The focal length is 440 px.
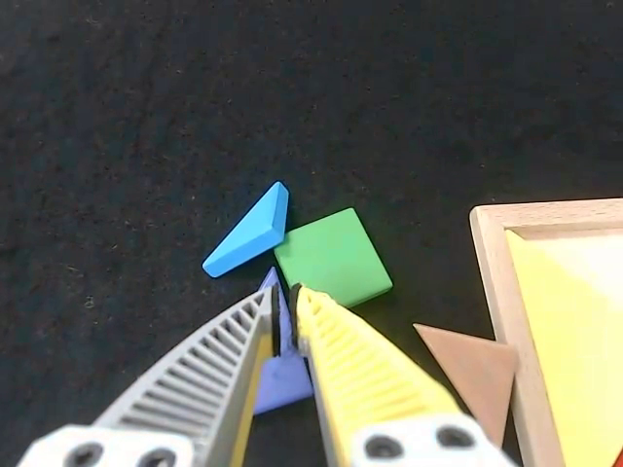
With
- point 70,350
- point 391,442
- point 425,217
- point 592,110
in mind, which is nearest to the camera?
point 391,442

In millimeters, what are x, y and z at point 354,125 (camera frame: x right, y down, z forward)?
(25, -47, 203)

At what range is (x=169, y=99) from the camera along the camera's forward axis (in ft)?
0.689

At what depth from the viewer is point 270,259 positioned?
0.176 meters

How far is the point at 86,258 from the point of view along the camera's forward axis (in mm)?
178

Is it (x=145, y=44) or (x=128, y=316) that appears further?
(x=145, y=44)

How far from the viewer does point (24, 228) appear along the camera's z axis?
184 millimetres

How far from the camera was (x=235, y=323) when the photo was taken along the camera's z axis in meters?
0.113

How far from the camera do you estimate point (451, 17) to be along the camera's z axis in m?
0.230

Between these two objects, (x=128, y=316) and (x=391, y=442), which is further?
(x=128, y=316)

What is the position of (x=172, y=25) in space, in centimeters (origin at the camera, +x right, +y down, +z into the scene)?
(-6.6, -10.4, 22.9)

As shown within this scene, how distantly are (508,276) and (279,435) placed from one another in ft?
0.336

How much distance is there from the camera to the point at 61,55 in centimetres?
22.1

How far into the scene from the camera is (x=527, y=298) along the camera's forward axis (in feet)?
0.553

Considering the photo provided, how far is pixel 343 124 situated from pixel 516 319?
109 mm

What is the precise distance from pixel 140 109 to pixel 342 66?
98 mm

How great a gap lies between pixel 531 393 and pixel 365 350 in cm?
8.7

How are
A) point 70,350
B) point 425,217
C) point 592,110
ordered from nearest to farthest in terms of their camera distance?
point 70,350
point 425,217
point 592,110

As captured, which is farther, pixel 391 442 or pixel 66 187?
pixel 66 187

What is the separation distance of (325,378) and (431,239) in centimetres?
10.1

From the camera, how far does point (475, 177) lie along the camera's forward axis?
192 millimetres

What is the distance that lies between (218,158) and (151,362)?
0.292ft

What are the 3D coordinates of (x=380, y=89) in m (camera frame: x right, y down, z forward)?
(0.038, -0.066, 0.212)
